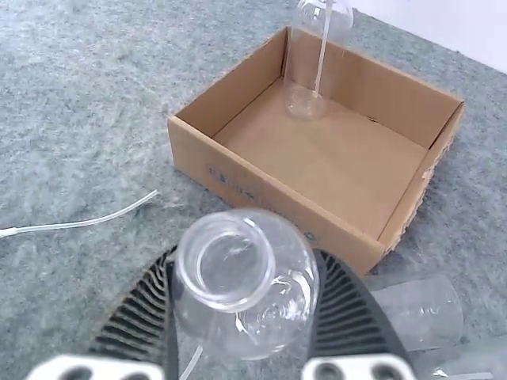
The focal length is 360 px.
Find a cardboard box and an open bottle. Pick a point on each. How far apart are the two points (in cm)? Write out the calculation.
Cardboard box: at (238, 178), depth ≈ 22.6 cm
Open bottle: at (238, 300), depth ≈ 10.3 cm
Difference across the image ≈ 3.9 cm
Depth difference = 22.6 − 10.3 = 12.3 cm
Distance = √(difference across the image² + depth difference²) = √(3.9² + 12.3²) = 12.9 cm
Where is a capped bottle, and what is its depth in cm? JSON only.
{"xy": [317, 47], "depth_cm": 26.2}
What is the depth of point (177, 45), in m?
0.36
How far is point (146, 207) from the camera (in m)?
0.25
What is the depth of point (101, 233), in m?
0.24
